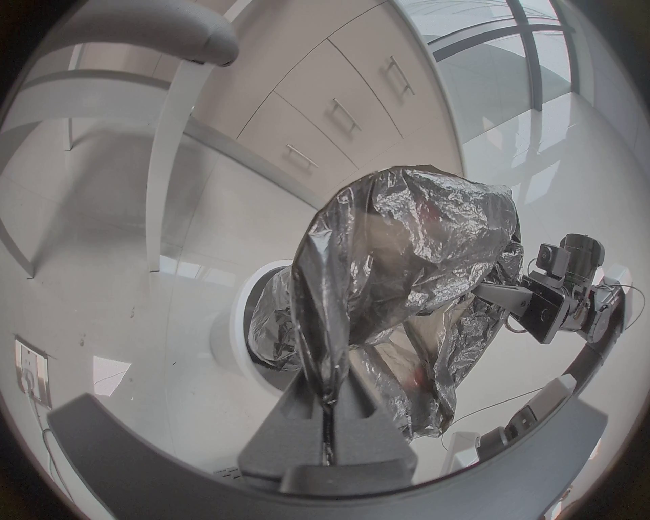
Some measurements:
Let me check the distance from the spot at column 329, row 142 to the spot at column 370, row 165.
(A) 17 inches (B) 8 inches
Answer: (B)
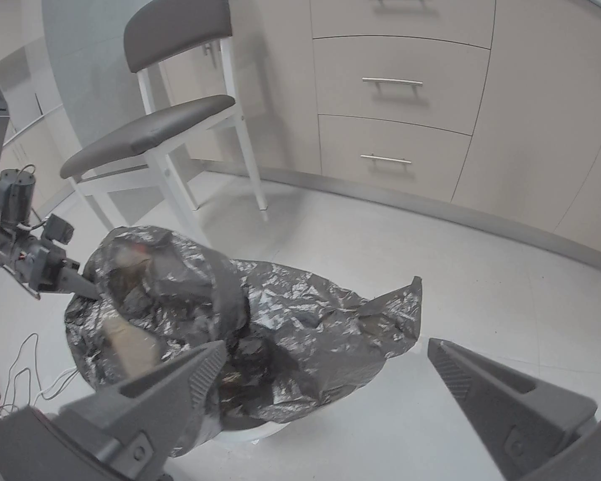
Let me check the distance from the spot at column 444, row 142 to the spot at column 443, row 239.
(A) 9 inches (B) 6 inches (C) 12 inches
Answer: (C)
